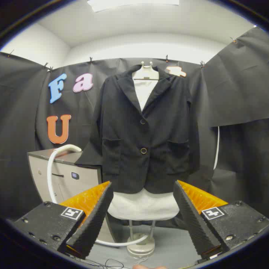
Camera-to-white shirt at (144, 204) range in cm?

40.6 cm

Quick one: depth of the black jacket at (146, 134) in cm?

44.6 cm

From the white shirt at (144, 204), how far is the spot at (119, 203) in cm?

9.8 cm

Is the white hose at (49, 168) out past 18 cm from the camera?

yes

